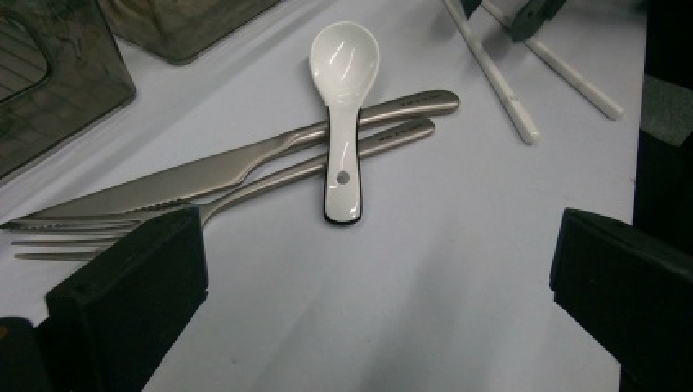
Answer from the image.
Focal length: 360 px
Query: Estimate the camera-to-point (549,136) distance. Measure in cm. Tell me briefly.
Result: 21.0 cm or so.
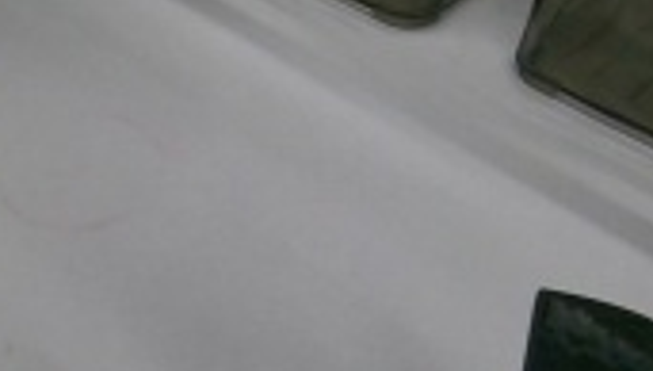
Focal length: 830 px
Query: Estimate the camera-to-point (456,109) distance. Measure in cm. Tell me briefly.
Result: 21.5 cm or so.
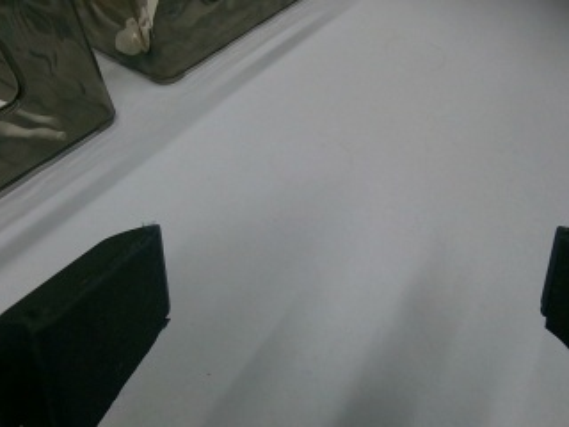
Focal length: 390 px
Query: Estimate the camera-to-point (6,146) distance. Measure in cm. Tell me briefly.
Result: 16.3 cm or so.
